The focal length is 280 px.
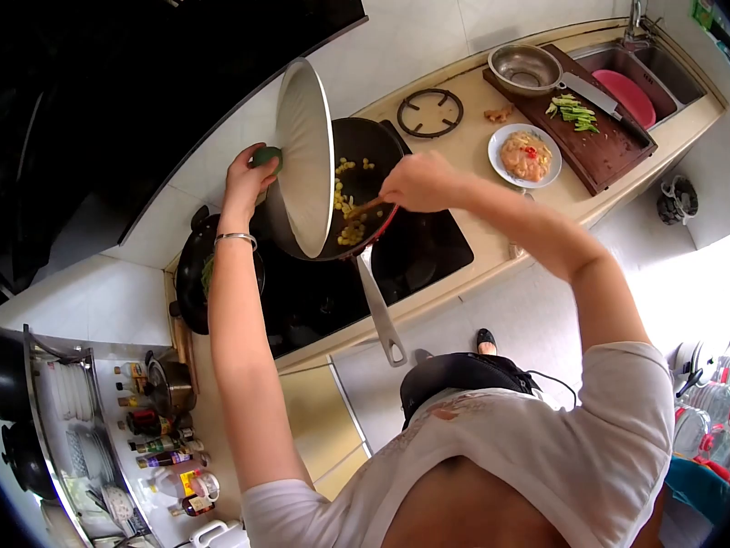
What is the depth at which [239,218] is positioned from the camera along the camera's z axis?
1.101 ft

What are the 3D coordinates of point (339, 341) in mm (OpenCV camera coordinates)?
(-61, 159, 651)

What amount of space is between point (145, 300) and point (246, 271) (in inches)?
34.85

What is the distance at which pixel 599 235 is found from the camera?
0.958 metres

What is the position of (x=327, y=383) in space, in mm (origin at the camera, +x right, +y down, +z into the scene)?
(-174, 509, 1232)

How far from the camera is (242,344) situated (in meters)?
0.278

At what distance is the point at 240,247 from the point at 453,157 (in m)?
0.499

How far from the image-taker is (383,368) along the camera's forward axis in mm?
1243

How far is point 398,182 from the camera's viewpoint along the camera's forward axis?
327 mm

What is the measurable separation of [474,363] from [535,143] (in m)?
0.491

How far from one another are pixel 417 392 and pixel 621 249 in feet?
4.236

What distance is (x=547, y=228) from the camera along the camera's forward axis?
0.251 meters

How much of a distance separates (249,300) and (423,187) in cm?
24.0

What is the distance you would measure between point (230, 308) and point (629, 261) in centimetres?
166.2

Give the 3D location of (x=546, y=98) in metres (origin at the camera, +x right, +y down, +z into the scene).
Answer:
(0.441, -0.423, 0.477)

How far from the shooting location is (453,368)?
1.518 feet

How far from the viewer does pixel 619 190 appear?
41.3 centimetres

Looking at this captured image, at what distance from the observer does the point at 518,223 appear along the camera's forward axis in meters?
0.266
